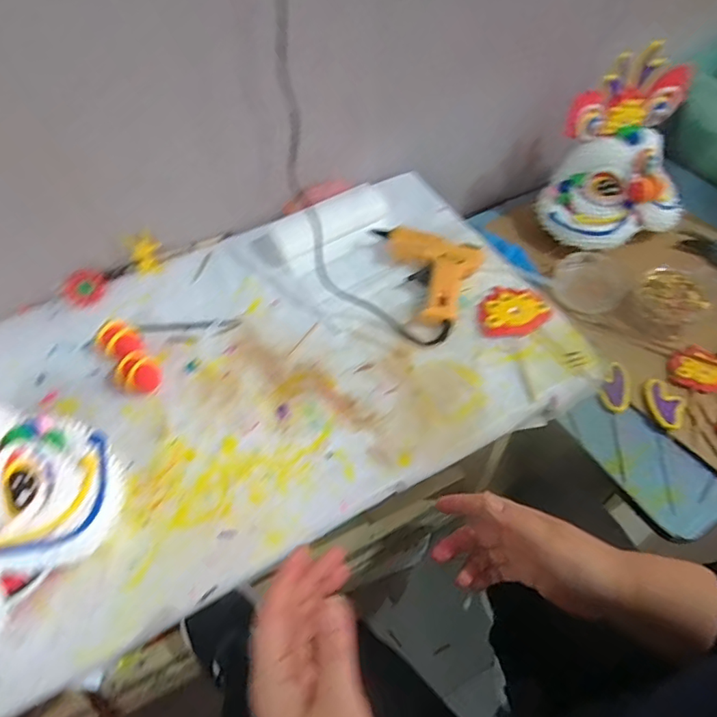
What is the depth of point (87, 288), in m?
0.647
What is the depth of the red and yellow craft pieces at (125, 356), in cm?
58.6
